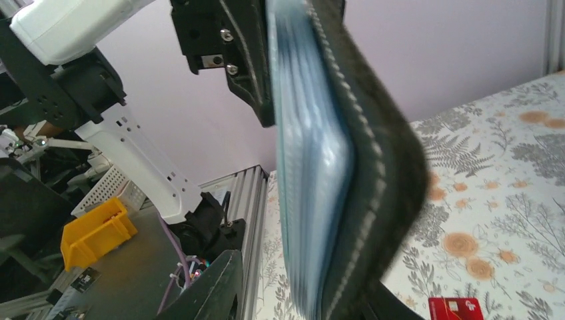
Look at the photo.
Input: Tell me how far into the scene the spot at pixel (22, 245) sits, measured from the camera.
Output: About 169.3cm
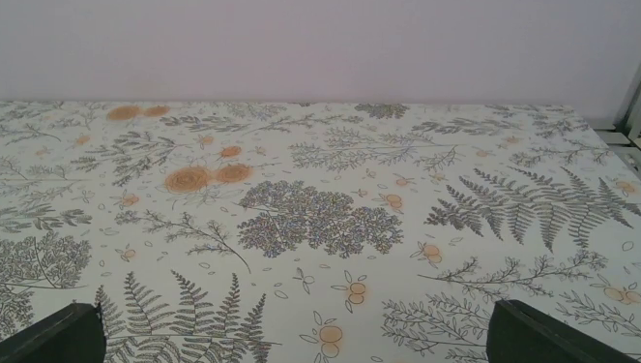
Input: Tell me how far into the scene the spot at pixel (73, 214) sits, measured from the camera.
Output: About 32.4cm
